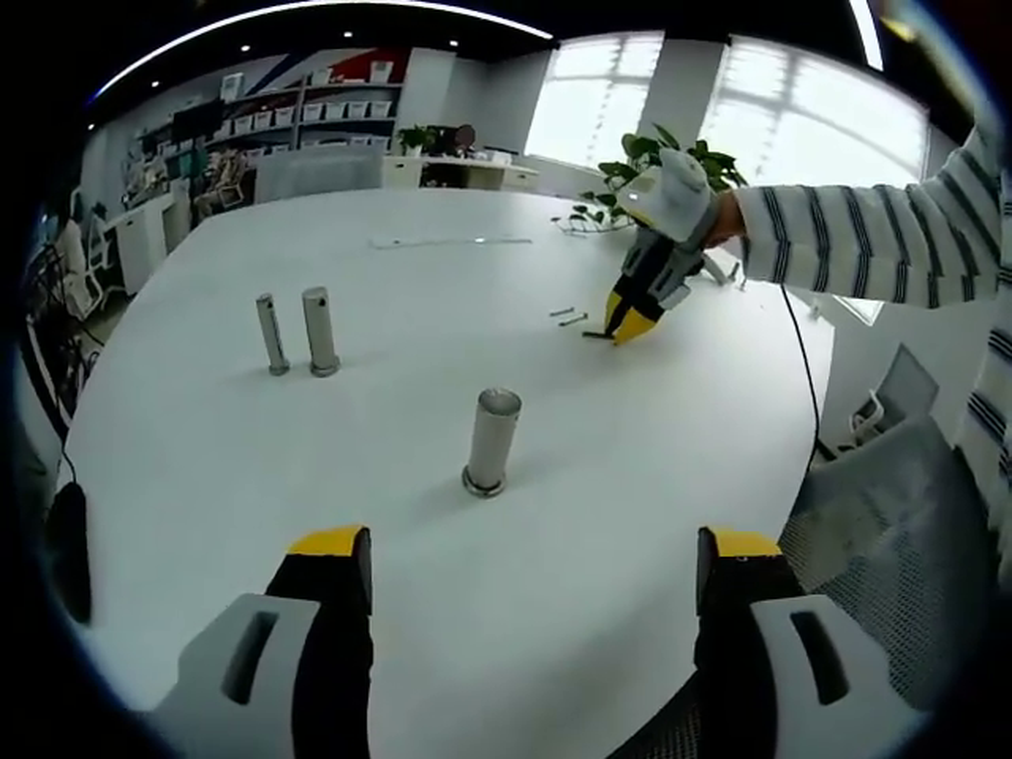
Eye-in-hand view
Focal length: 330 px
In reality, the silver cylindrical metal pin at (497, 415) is 1.9 cm wide.
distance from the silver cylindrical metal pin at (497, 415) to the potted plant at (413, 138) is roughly 342.5 cm
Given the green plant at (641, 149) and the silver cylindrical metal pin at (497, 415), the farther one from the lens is the green plant.
